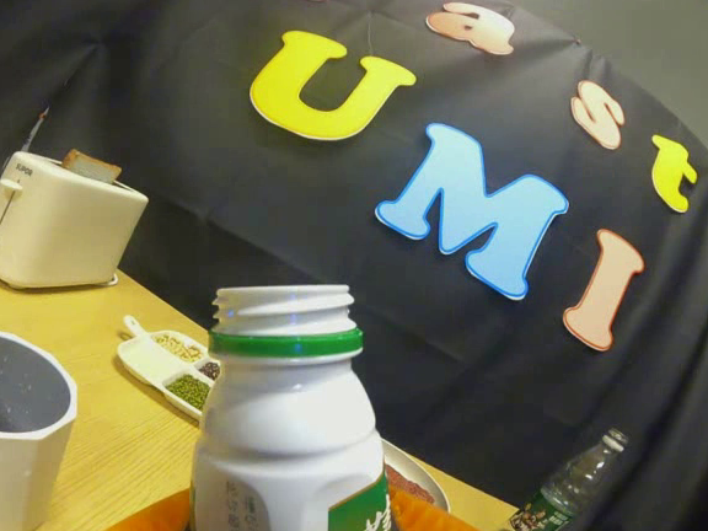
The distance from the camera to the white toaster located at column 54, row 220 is 0.368 metres.
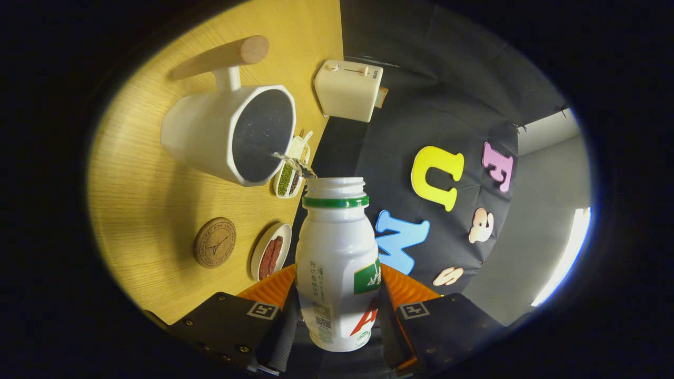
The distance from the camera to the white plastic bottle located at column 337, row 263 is 0.087 metres.
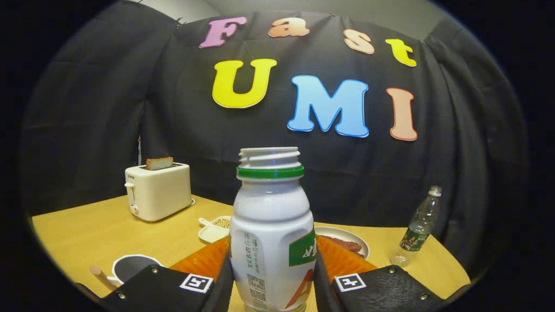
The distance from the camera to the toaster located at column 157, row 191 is 0.403 metres.
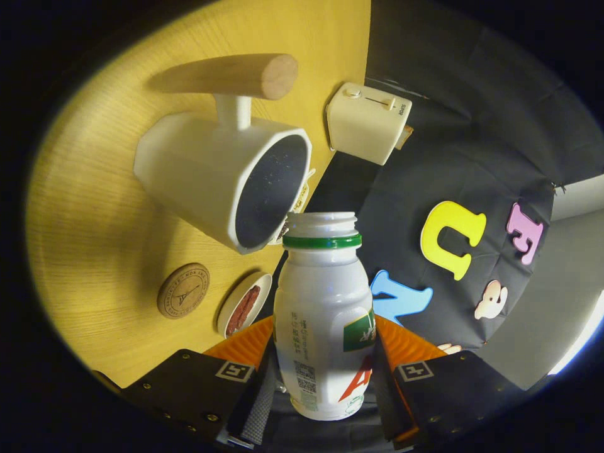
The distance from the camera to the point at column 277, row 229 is 0.136 metres.
